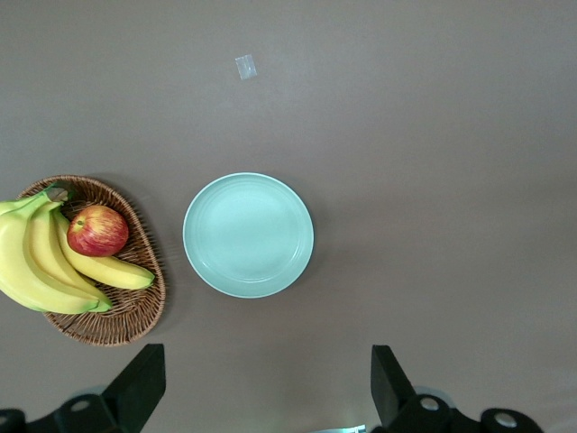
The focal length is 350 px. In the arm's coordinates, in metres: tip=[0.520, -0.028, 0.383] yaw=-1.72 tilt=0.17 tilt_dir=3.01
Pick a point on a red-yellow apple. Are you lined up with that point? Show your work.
Red-yellow apple: at (96, 234)
Going straight down, the gripper lands at: (283, 198)
Gap right in the picture ≈ -0.253 m
Gap up in the picture ≈ -0.030 m
Picture right, in the arm's axes = (cos(yaw), sin(yaw)) = (cos(-1.72), sin(-1.72)) = (-0.149, -0.989)
Picture up, in the arm's axes = (-sin(yaw), cos(yaw)) = (0.989, -0.149)
Move = gap right × picture right + gap up × picture up = -0.253 × (-0.149, -0.989) + (-0.030) × (0.989, -0.149) = (0.008, 0.255) m
New position = tip + move = (0.520, -0.028) + (0.008, 0.255) = (0.528, 0.227) m
Distance to move = √(0.008² + 0.255²) = 0.255 m
Lined up (within 0.02 m)? 0.255 ≥ 0.02, so no
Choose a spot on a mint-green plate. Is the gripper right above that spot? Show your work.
Mint-green plate: at (247, 230)
Going straight down, the gripper lands at: (283, 198)
Gap right in the picture ≈ -0.057 m
Gap up in the picture ≈ -0.050 m
Picture right, in the arm's axes = (cos(yaw), sin(yaw)) = (cos(-1.72), sin(-1.72)) = (-0.149, -0.989)
Picture up, in the arm's axes = (-sin(yaw), cos(yaw)) = (0.989, -0.149)
Move = gap right × picture right + gap up × picture up = -0.057 × (-0.149, -0.989) + (-0.050) × (0.989, -0.149) = (-0.041, 0.064) m
New position = tip + move = (0.520, -0.028) + (-0.041, 0.064) = (0.479, 0.036) m
Distance to move = √((-0.041)² + 0.064²) = 0.076 m
Lined up (within 0.02 m)? 0.076 ≥ 0.02, so no
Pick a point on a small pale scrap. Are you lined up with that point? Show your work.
Small pale scrap: at (245, 63)
Going straight down, the gripper lands at: (283, 198)
Gap right in the picture ≈ -0.049 m
Gap up in the picture ≈ 0.195 m
Picture right, in the arm's axes = (cos(yaw), sin(yaw)) = (cos(-1.72), sin(-1.72)) = (-0.149, -0.989)
Picture up, in the arm's axes = (-sin(yaw), cos(yaw)) = (0.989, -0.149)
Move = gap right × picture right + gap up × picture up = -0.049 × (-0.149, -0.989) + 0.195 × (0.989, -0.149) = (0.200, 0.019) m
New position = tip + move = (0.520, -0.028) + (0.200, 0.019) = (0.720, -0.009) m
Distance to move = √(0.200² + 0.019²) = 0.201 m
Lined up (within 0.02 m)? 0.201 ≥ 0.02, so no
